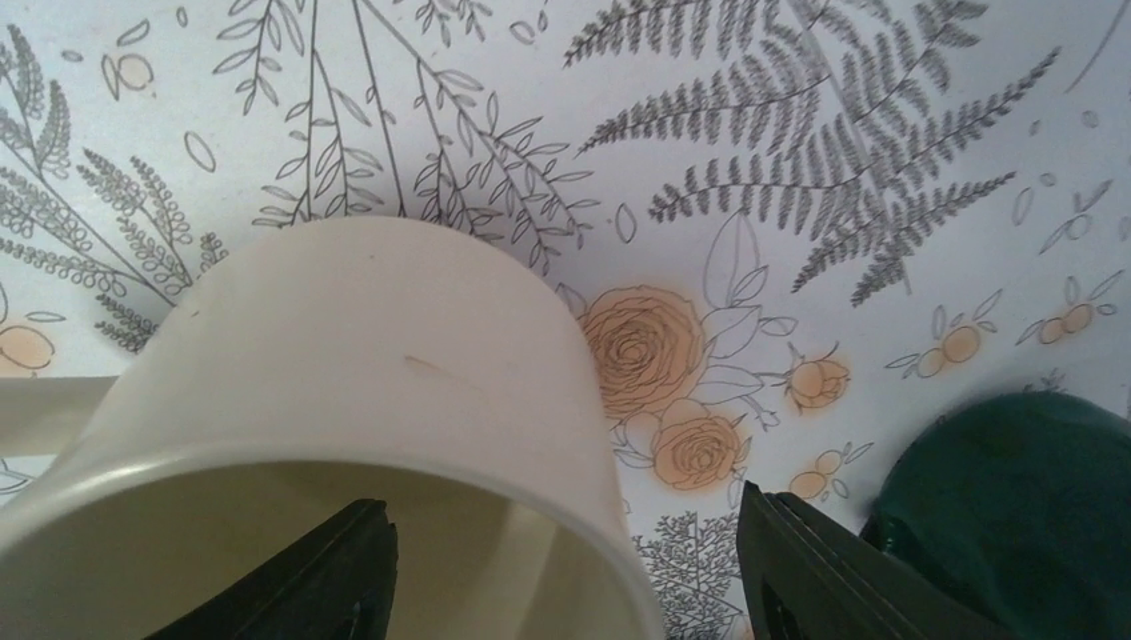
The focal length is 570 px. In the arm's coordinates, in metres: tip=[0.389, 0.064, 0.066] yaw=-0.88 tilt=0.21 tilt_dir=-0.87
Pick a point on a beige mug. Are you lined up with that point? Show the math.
Beige mug: pixel (363, 367)
Where the gripper would land: (579, 528)
Offset right in the image ≈ -0.026 m
Offset up in the image ≈ 0.039 m
Image right, in the arm's axes = (cos(yaw), sin(yaw)) = (cos(-0.88), sin(-0.88)) = (0.637, -0.771)
Image up, in the arm's axes = (-sin(yaw), cos(yaw)) = (0.771, 0.637)
Move = offset right × image right + offset up × image up = -0.026 × (0.637, -0.771) + 0.039 × (0.771, 0.637) = (0.014, 0.045) m
Goal = tip + move = (0.389, 0.064) + (0.014, 0.045) = (0.403, 0.109) m
Length of the move = √(0.014² + 0.045²) = 0.047 m
Lined up (within 0.02 m)? 0.047 ≥ 0.02, so no
